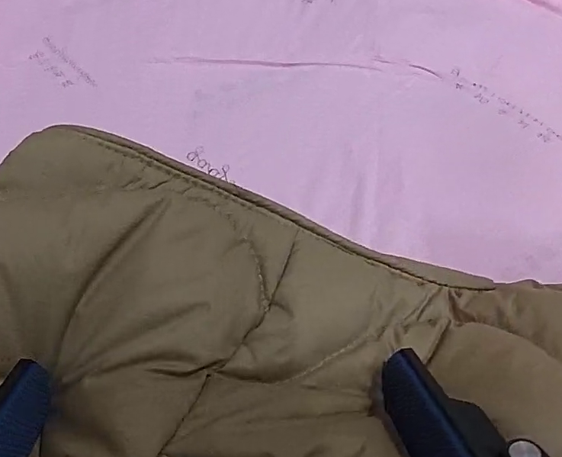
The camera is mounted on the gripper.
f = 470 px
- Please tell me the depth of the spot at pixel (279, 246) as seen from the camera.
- Maybe 12.3 cm.
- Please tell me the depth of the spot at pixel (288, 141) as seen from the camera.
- Maybe 27.3 cm.
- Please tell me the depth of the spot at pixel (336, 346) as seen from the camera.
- Maybe 11.5 cm.
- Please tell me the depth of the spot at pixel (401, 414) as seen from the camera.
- Maybe 9.8 cm.
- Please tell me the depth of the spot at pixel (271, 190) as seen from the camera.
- Maybe 24.3 cm.
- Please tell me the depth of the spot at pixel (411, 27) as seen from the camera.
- Maybe 37.2 cm.
